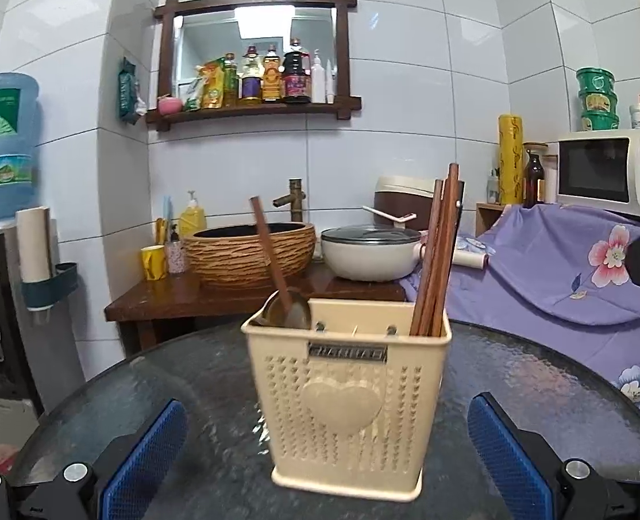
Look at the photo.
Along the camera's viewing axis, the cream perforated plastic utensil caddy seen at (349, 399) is 0.228 meters out.
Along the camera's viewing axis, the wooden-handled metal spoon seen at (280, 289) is 0.268 meters out.
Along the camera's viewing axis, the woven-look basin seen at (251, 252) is 0.859 meters out.
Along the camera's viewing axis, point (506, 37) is 1.206 meters out.
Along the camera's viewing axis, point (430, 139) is 1.297 meters out.
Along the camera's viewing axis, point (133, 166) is 1.035 meters out.
